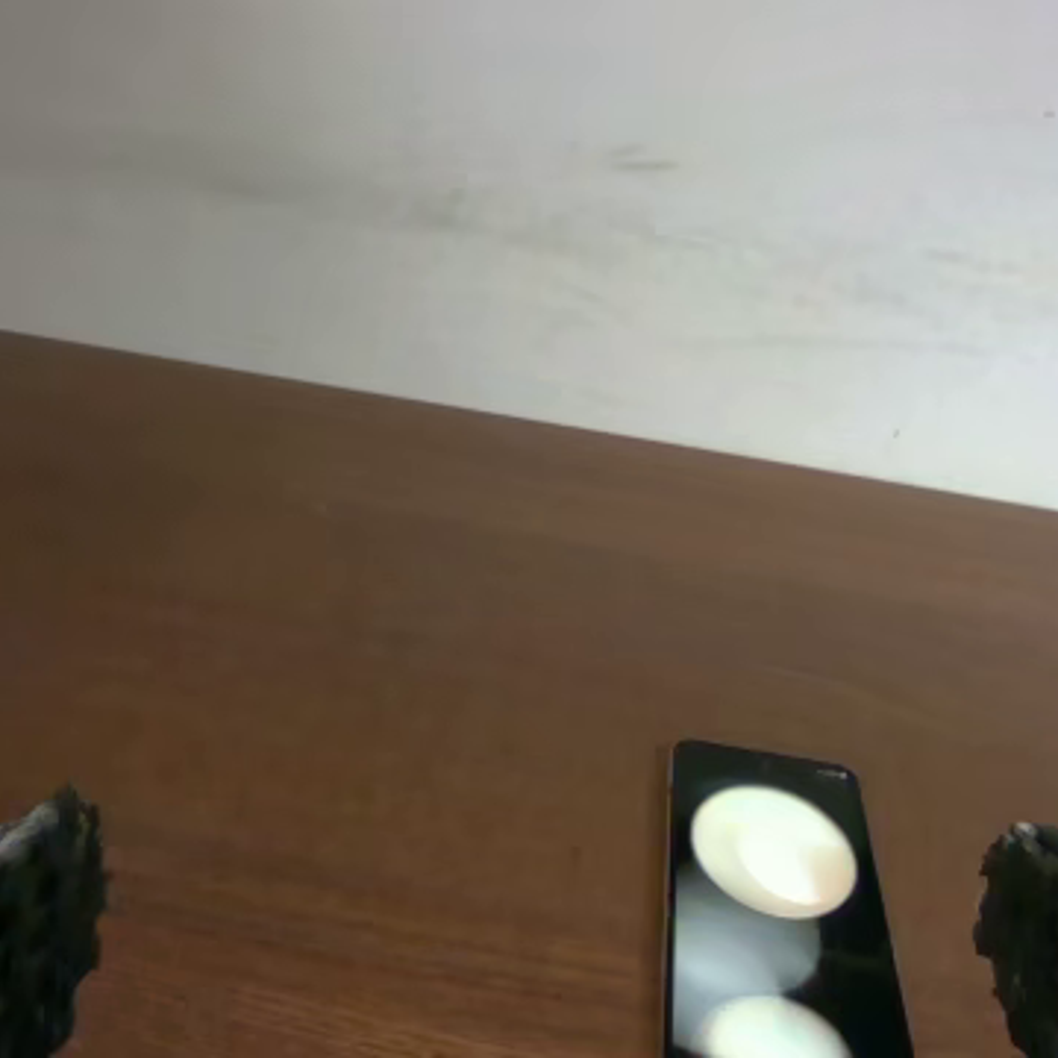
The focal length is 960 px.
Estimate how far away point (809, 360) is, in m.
0.59
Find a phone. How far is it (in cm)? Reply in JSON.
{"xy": [780, 944], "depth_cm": 29.0}
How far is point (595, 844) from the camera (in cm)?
32.3
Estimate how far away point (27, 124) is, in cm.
59.7
